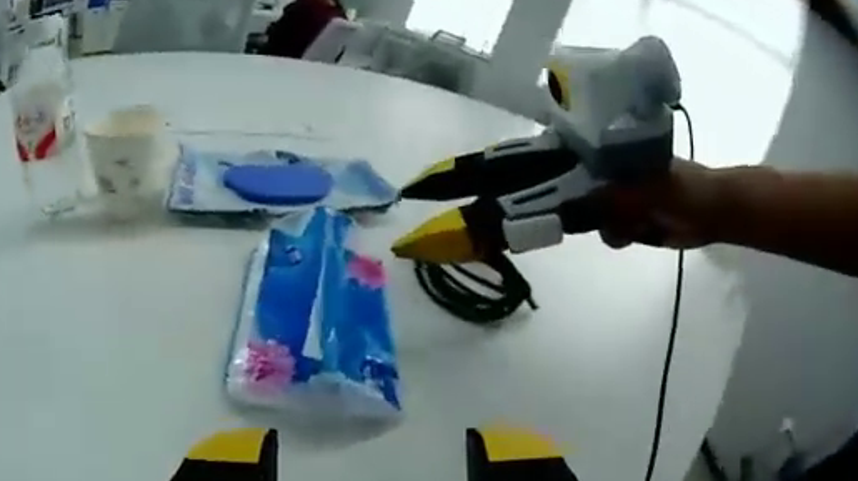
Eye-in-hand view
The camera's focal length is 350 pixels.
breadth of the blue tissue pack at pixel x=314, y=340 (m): 0.096
